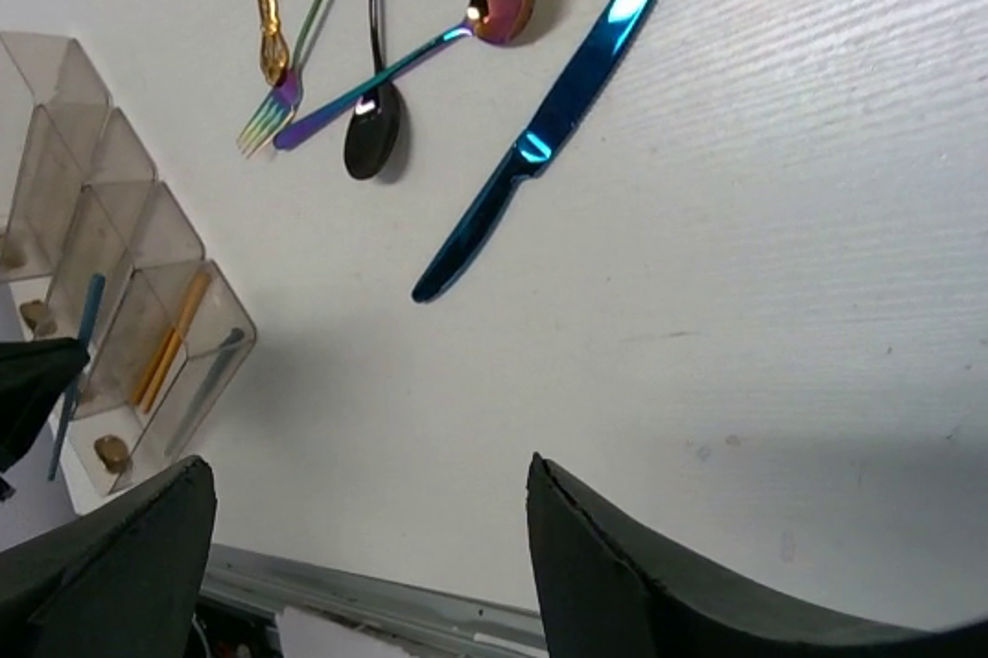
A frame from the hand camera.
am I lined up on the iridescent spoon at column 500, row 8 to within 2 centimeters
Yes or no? no
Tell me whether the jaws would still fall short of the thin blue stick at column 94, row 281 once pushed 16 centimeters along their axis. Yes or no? yes
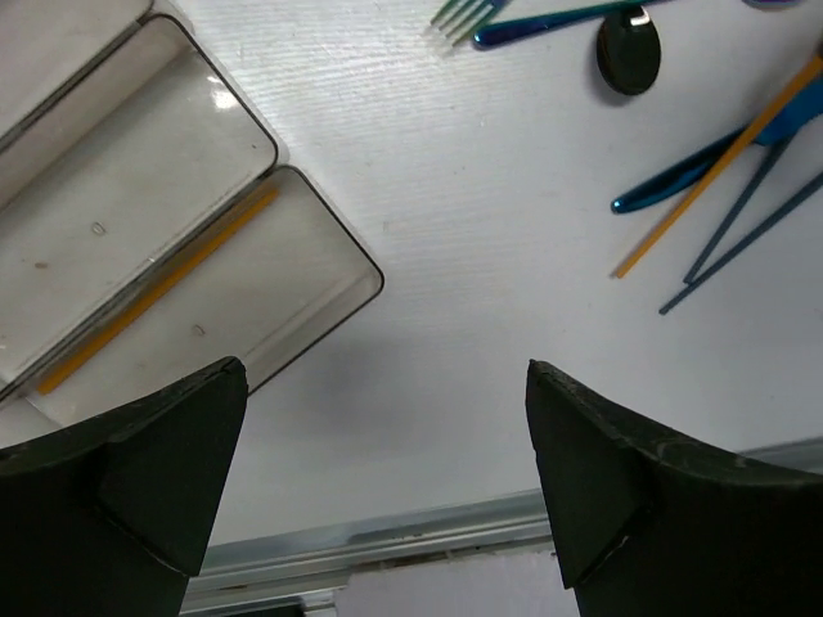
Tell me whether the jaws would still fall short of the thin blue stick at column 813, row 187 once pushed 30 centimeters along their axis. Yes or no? no
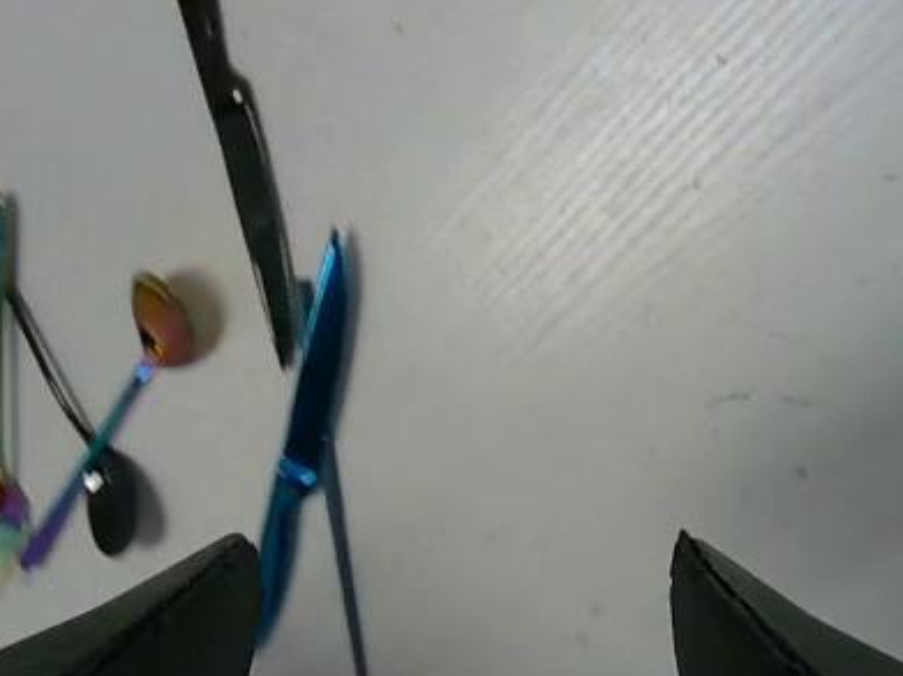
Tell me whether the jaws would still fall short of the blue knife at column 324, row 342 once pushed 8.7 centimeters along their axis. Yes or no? yes
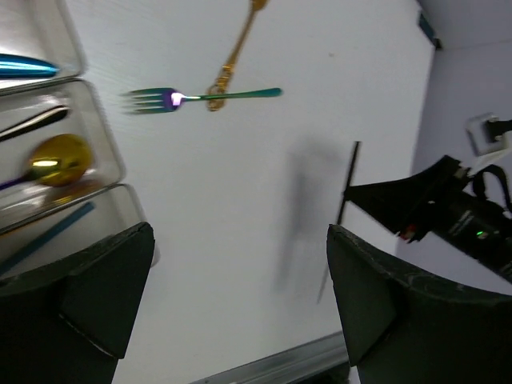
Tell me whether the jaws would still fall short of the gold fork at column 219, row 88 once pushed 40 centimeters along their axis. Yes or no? no
